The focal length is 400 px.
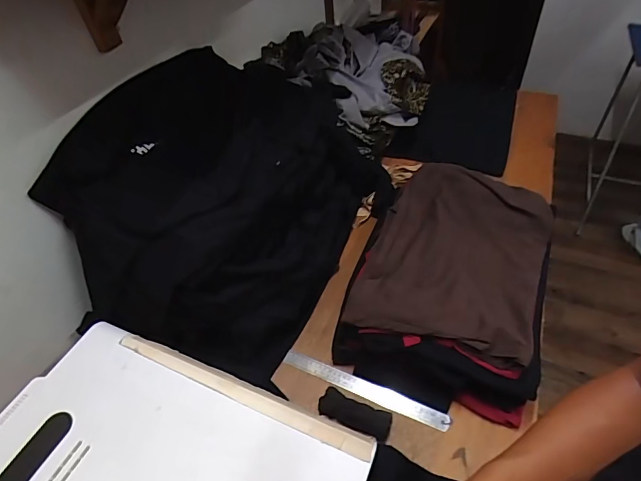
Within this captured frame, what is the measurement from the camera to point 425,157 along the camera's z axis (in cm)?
137.4

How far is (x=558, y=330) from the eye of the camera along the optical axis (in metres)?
1.665

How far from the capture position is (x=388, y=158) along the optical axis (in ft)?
3.944

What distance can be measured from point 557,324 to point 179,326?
1.571 metres

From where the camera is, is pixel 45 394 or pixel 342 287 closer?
pixel 45 394

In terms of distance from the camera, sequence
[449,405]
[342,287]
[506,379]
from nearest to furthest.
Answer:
[506,379] < [449,405] < [342,287]

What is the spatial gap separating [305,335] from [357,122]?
0.612 m

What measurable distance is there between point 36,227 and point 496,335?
2.809ft

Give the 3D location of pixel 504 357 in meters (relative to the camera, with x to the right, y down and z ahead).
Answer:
(0.296, 0.189, 0.649)

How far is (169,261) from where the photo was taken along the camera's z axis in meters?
0.653

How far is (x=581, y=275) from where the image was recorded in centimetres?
181.8

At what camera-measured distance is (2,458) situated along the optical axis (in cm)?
54.3

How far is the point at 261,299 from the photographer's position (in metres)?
0.765

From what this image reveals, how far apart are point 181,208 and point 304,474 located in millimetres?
448

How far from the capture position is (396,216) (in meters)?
0.910

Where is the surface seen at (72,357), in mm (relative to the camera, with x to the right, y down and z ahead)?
(-394, 187, 642)

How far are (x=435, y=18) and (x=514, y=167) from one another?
4.520 ft

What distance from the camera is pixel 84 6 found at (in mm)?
683

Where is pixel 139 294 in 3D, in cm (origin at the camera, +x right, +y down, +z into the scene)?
(-31.7, 9.4, 70.5)

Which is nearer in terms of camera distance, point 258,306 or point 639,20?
point 258,306

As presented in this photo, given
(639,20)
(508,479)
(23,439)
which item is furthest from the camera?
(639,20)

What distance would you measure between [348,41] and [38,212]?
38.74 inches

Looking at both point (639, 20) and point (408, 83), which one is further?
point (639, 20)
